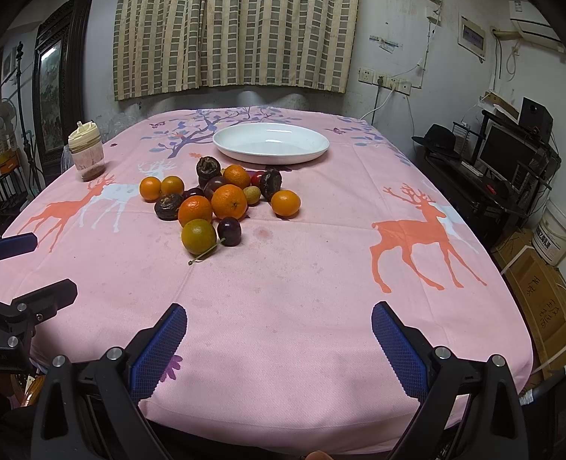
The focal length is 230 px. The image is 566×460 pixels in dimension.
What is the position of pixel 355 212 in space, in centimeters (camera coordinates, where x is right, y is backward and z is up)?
(10.4, -32.1, 2.6)

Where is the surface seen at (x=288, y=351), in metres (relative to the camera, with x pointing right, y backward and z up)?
(0.004, -0.156, -0.091)

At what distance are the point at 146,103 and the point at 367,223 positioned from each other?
154.0cm

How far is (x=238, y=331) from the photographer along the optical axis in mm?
166

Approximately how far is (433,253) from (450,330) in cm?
11.6

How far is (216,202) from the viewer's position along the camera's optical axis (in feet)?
0.87

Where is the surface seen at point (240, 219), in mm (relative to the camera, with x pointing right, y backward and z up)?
(-54, -293, 14)

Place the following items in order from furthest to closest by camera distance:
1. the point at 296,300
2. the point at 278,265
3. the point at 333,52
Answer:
the point at 333,52
the point at 278,265
the point at 296,300

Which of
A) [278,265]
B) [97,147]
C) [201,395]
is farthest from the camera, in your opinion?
[97,147]

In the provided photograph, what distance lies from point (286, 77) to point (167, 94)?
2.405ft

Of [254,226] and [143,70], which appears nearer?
[254,226]

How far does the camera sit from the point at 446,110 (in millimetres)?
1082

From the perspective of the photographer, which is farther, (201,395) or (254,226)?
(254,226)

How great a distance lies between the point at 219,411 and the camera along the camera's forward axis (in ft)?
0.37

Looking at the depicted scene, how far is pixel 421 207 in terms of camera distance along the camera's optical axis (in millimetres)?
342

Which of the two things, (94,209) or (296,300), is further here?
(94,209)

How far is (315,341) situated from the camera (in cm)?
16.4

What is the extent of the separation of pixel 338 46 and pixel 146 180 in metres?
1.16

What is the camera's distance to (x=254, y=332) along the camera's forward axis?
167 millimetres

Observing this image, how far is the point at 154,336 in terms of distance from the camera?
0.237 ft

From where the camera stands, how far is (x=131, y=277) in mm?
198

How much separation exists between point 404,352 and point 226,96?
1.43 metres

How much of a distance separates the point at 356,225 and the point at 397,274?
90 millimetres
